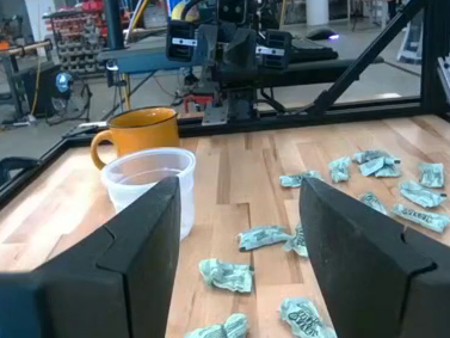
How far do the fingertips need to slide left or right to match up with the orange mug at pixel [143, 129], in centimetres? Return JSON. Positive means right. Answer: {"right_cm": -8.4}
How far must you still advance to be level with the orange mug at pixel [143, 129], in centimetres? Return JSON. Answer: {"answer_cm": 32.4}
